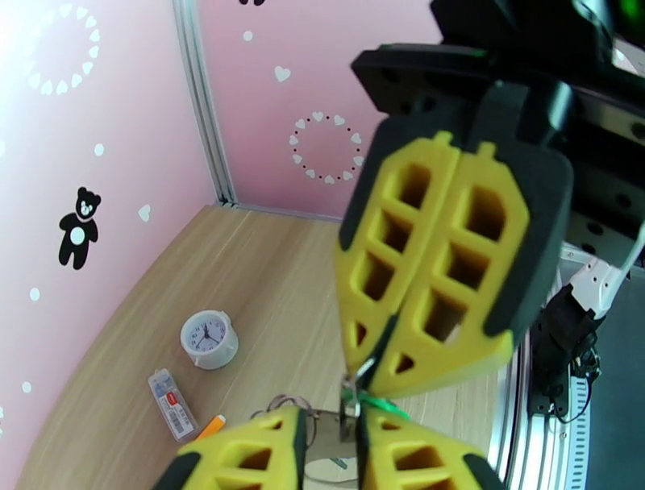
Check the photo: how much farther is the small white clock at (208, 340) than the green key at (381, 404)? Tell me briefly.
The small white clock at (208, 340) is farther by 0.398 m.
need distance the green key at (381, 404) to the small white clock at (208, 340)
Tell me briefly.
0.456 m or so.
I need the actual distance from pixel (508, 471) to pixel (336, 23), not the on-screen one. Tell me briefly.
About 0.768 m.
Please report the distance between the lens and pixel (524, 465). Tell me briefly.
Its depth is about 0.311 m.
Which one is closer to the lens, pixel (288, 369) or pixel (156, 78), in this image? Tell me briefly.
pixel (288, 369)
Taking depth into account, what's the distance between pixel (156, 78) and pixel (524, 465)? Tell me briefly.
Approximately 0.942 m.
